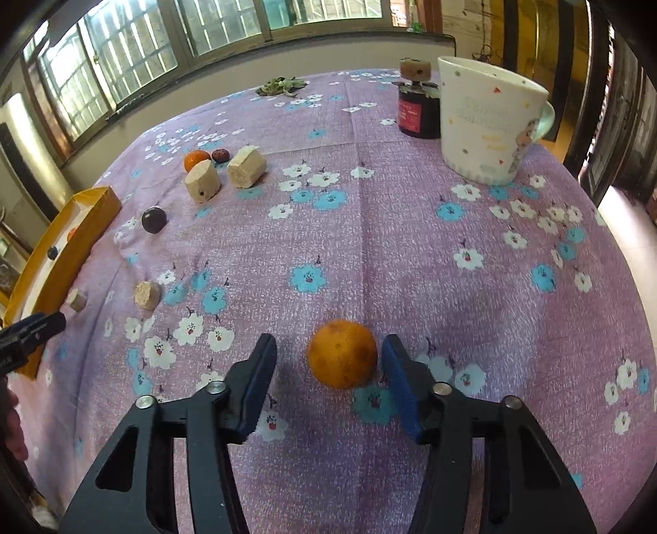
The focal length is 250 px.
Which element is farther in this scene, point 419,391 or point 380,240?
point 380,240

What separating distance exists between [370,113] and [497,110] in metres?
0.21

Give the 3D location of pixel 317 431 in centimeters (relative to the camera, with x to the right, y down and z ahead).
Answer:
(-0.4, 7.6, 10.5)

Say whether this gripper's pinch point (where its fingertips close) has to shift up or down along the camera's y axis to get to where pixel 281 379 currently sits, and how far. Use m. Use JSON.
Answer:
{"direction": "down", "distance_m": 0.018}

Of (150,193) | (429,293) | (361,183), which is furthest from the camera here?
(150,193)

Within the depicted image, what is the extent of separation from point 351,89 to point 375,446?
512mm

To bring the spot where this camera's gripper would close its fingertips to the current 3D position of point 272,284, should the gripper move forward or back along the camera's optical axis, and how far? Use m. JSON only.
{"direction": "forward", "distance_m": 0.030}

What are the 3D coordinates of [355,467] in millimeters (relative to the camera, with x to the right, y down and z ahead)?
(13, 90, 92)

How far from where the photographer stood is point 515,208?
0.17m

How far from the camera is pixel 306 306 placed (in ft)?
0.48

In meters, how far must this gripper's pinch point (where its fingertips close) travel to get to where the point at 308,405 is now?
0.03

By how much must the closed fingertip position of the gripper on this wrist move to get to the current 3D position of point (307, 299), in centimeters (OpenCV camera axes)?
(-1.2, -2.2, 1.9)

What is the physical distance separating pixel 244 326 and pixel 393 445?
0.11 meters

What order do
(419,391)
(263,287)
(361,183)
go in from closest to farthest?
(419,391), (263,287), (361,183)

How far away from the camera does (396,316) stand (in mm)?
134

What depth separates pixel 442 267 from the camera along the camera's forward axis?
0.15 m

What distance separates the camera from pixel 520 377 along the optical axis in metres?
0.10

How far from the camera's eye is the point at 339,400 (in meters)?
0.11

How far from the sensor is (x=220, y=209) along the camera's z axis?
0.687 ft

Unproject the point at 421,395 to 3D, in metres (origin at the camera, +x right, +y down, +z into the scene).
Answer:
(0.031, 0.040, 0.073)

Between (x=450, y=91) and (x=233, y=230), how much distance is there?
0.21m

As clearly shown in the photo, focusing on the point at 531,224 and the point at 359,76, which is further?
the point at 359,76

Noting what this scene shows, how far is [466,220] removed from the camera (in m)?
0.17

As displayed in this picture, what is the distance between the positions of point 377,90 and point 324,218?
0.35 metres

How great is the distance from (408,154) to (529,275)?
16.1 centimetres

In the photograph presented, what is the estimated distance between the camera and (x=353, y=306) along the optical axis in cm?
14.1

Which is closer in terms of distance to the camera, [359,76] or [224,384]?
[224,384]
